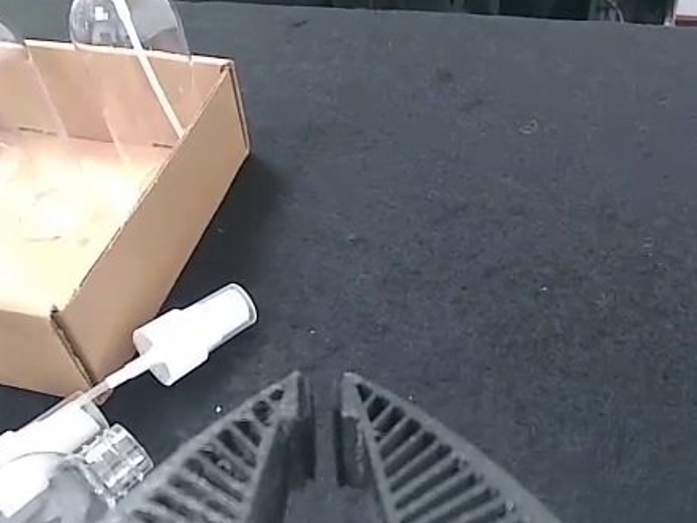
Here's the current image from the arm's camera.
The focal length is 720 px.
Check which of point (401, 41) and point (10, 335) is farther from the camera. Format: JSON

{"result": "point (401, 41)"}

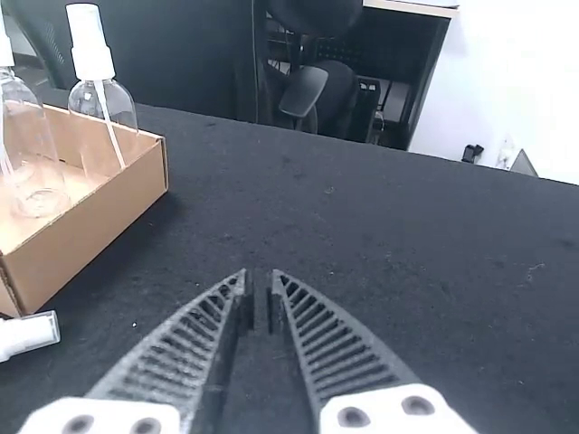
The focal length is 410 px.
Check which of point (534, 202) and point (49, 377) is farther from the camera. Format: JSON

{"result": "point (534, 202)"}

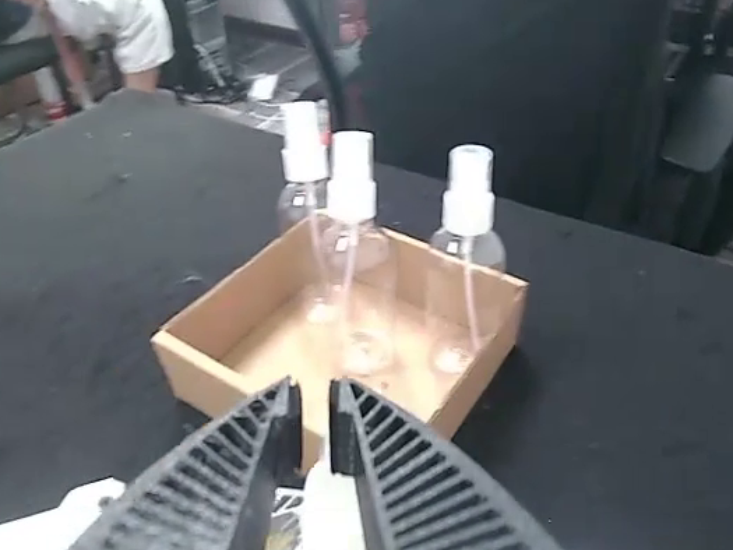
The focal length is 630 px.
Check which of point (647, 265) and point (458, 97) is farther from the camera. Format: JSON

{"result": "point (458, 97)"}

